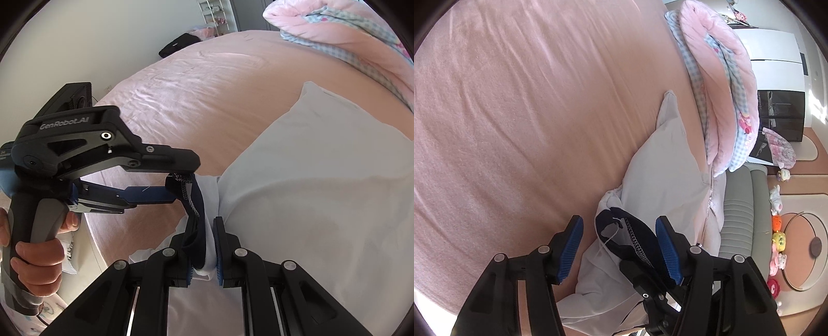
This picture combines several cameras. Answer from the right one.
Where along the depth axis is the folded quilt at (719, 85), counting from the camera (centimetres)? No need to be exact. approx. 49 cm
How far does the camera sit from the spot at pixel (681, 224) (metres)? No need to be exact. approx. 0.30 m
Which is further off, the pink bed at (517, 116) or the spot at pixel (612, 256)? the spot at pixel (612, 256)
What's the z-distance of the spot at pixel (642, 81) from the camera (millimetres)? approx. 233 mm
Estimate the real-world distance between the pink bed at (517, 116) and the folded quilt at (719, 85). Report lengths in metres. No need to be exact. approx. 0.72 m
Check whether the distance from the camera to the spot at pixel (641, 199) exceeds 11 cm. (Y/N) Y
